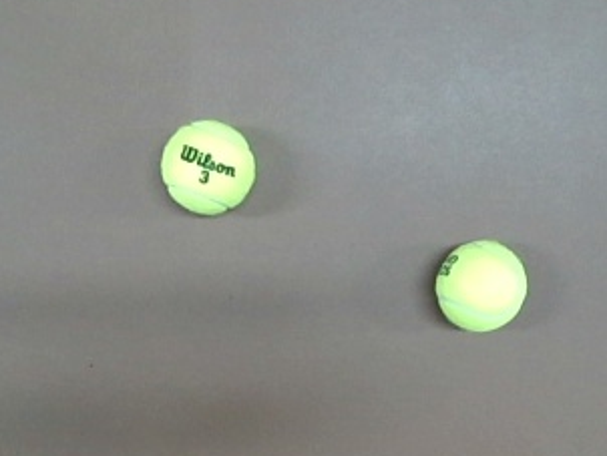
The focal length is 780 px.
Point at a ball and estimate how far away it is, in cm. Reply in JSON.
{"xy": [206, 167], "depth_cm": 55.1}
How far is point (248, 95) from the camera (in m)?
0.60
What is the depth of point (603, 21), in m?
0.59
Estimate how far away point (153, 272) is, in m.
0.63
